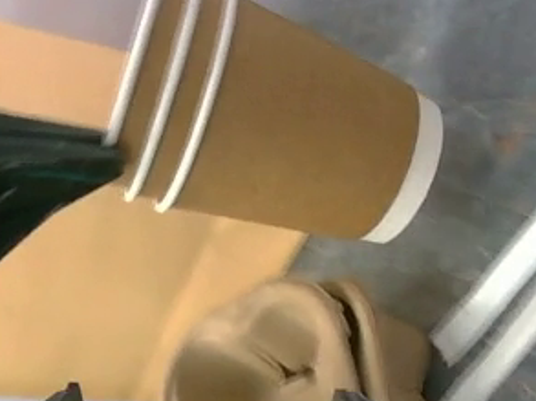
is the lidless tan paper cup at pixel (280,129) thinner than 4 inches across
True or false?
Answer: true
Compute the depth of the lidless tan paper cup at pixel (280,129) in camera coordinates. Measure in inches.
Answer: 9.7 inches
